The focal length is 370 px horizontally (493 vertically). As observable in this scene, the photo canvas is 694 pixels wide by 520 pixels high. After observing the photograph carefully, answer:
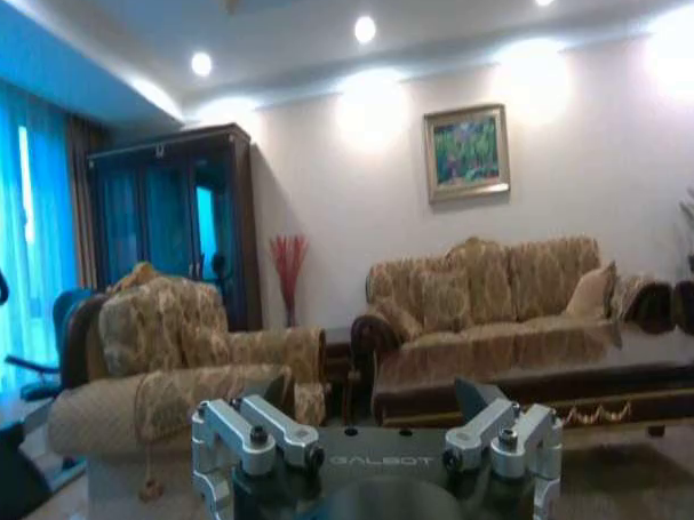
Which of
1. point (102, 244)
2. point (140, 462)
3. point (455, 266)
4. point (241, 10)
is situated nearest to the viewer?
point (140, 462)

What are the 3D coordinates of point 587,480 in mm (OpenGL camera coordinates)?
(1204, -831, -1825)

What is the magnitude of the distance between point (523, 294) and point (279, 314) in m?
2.31

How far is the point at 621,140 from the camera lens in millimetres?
3405

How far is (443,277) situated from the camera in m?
3.21

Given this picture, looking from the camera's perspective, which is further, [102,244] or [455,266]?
[102,244]

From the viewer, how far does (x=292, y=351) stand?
7.536 feet

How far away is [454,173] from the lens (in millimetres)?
3614

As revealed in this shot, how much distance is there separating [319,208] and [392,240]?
78.0 centimetres

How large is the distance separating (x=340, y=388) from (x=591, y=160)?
2823 mm

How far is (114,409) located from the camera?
146.7 centimetres

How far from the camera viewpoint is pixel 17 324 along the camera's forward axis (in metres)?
3.08

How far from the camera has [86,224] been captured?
11.883 ft

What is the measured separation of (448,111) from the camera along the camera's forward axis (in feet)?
11.83

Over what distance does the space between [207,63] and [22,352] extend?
2.46m

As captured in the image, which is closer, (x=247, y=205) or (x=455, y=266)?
(x=455, y=266)

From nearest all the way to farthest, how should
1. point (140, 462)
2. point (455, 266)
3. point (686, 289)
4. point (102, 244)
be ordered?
1. point (140, 462)
2. point (686, 289)
3. point (455, 266)
4. point (102, 244)

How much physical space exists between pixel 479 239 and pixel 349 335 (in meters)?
1.44

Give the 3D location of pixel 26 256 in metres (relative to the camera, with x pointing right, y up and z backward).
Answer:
(-2.751, 0.020, -3.189)

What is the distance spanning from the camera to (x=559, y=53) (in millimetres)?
3497

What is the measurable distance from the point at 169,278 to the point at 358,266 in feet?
6.56

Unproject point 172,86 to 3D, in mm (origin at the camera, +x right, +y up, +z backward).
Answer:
(-1768, 1319, -3749)
